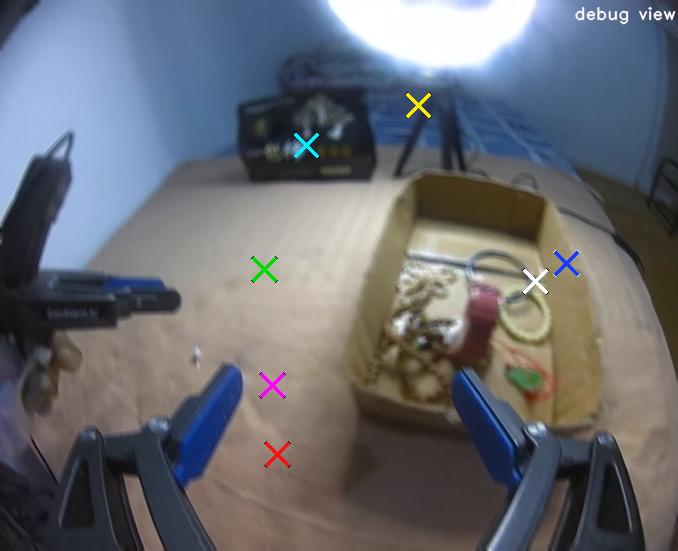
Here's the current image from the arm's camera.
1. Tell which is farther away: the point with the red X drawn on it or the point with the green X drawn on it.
point with the green X drawn on it
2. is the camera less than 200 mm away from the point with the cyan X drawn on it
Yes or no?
no
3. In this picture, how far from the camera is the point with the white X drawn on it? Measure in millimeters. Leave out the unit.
251
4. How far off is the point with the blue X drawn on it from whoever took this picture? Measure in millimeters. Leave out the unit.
208
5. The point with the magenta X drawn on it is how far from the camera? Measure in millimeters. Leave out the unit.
229
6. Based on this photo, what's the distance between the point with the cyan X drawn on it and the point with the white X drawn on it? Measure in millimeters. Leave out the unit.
383
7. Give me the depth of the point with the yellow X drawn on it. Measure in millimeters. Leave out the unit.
795
